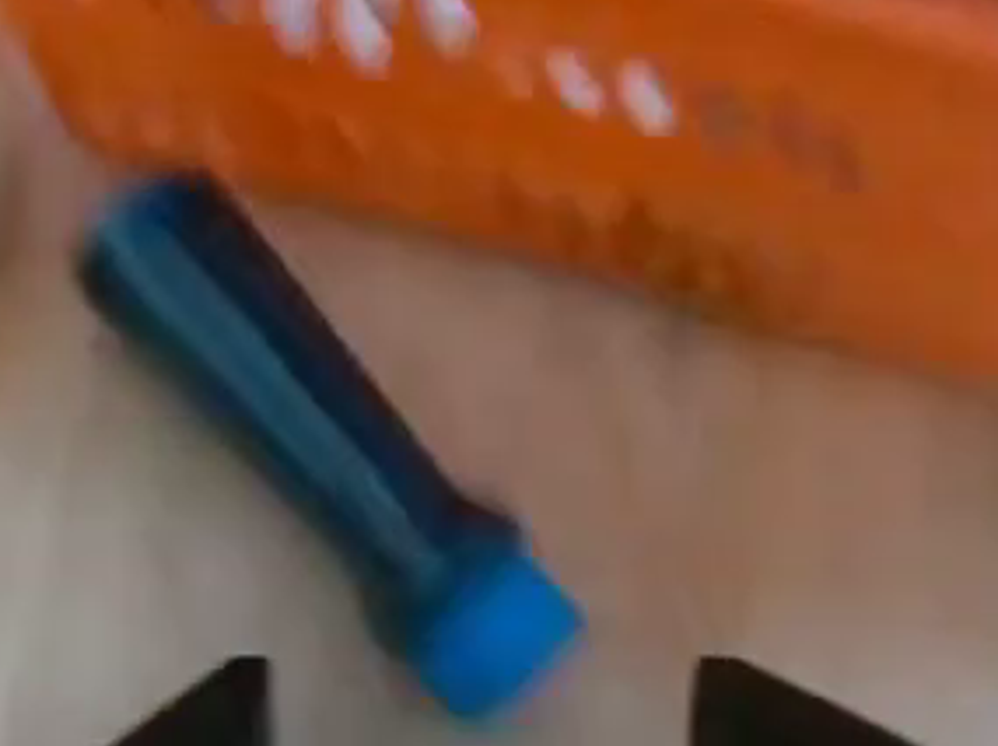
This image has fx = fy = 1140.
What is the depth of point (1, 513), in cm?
12.1
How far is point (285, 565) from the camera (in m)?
0.123
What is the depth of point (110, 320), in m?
0.118
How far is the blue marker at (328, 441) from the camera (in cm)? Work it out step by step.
True size ~ 6.4 cm
Opposite edges: (121, 199), (535, 684)
Size in pixels = sqrt((535 - 121)**2 + (684 - 199)**2) = 638 px
Distance from the camera = focal length * true size / size in pixels = 1140 * 6.4 / 638 = 11.4 cm
